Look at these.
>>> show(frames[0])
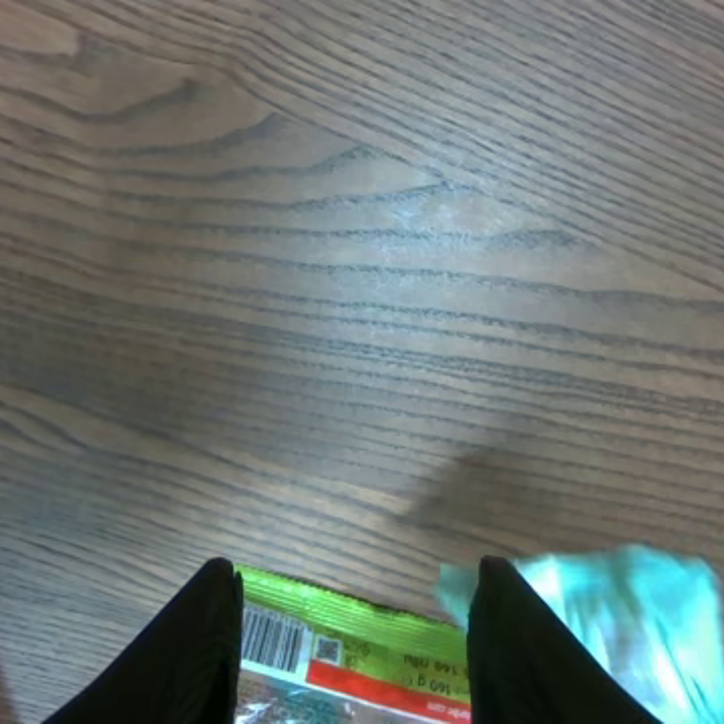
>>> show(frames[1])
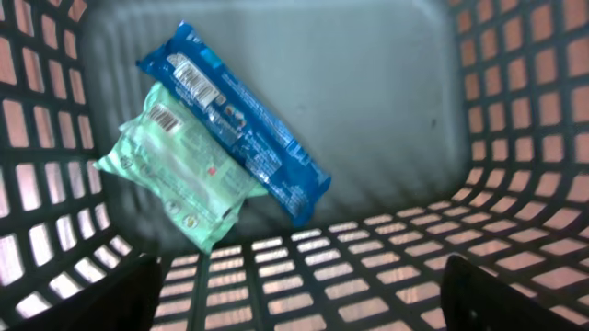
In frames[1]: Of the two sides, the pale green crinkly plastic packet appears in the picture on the left.
